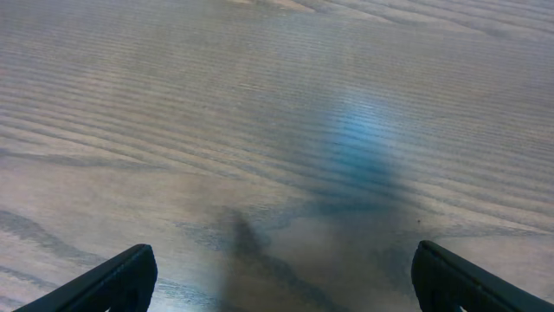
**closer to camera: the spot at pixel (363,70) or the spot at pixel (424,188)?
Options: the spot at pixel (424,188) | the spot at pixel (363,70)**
the spot at pixel (424,188)

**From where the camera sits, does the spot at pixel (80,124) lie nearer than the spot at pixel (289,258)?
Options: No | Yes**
No

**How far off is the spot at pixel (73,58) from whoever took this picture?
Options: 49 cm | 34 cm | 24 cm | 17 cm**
24 cm

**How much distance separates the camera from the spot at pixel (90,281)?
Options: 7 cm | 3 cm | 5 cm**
7 cm

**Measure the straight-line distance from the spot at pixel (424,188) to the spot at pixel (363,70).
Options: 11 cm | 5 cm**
11 cm

